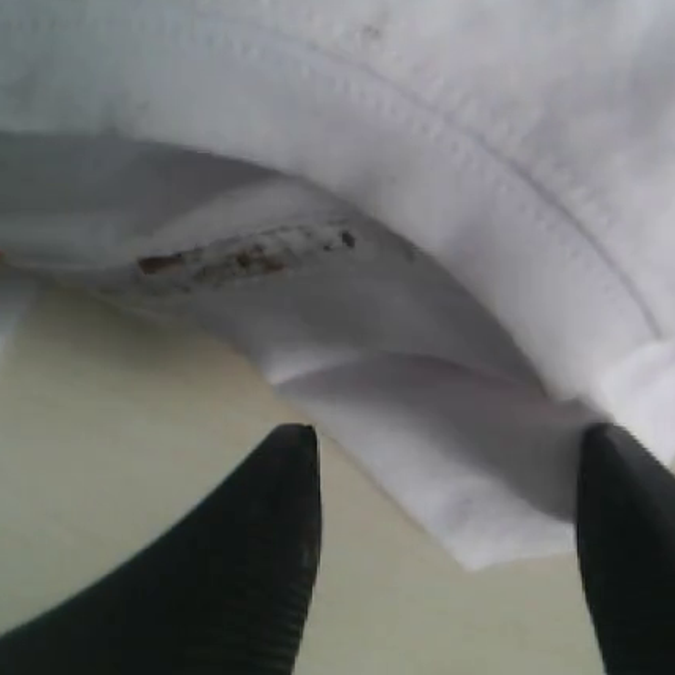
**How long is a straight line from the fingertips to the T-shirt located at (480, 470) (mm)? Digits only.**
23

